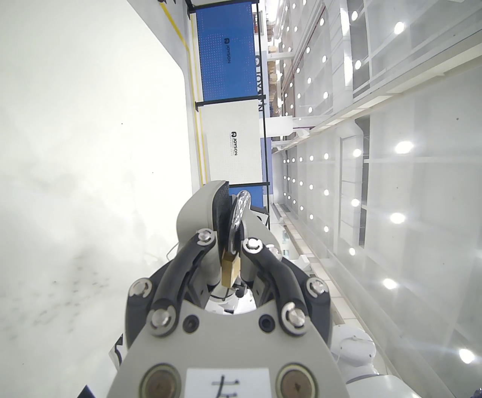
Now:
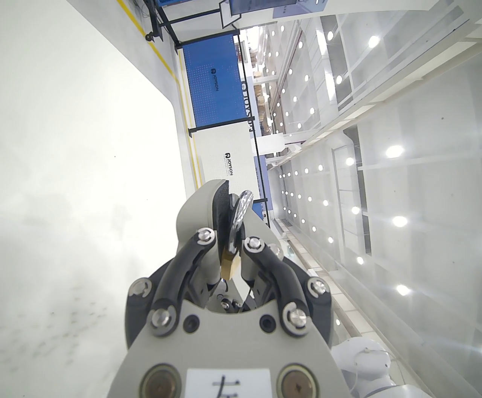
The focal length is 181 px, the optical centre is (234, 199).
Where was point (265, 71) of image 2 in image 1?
[281, 46]
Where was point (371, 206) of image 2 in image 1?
[371, 200]
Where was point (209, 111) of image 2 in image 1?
[218, 85]
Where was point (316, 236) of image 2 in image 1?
[313, 224]
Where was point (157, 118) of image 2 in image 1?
[167, 86]
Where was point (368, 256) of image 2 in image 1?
[361, 248]
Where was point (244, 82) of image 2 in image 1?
[258, 56]
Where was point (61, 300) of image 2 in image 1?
[63, 269]
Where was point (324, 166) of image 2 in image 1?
[330, 155]
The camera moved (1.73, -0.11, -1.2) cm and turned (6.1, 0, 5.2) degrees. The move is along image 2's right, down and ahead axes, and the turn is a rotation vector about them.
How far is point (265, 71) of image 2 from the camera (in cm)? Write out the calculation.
Same point in image 1: (281, 46)
Lens distortion: too large to triangulate
Depth by eye ≈ 616.1 cm
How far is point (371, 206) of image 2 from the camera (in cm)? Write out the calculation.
Same point in image 1: (371, 200)
Lens distortion: small
Corrected for the turn = (371, 200) rotated by (-6.1, 0, -5.2) degrees = (372, 207)
Parallax in x = 372 − 371 = 1 px, too small to triangulate
Depth by eye ≈ 445.2 cm
